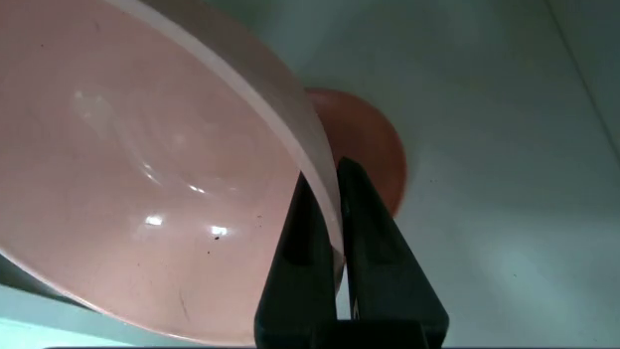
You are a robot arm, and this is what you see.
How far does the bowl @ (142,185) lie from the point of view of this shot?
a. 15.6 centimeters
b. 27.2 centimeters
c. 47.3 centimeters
a
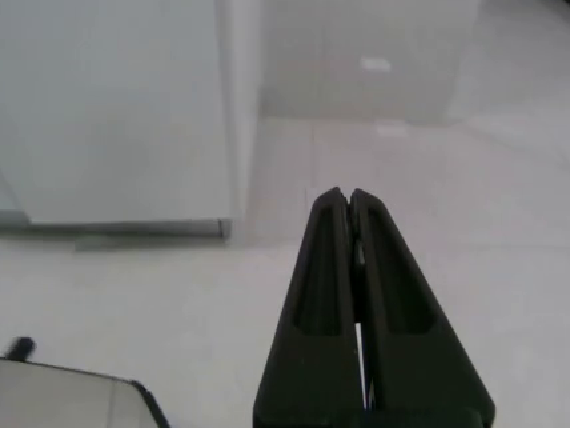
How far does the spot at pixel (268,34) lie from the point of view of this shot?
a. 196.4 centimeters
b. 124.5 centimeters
b
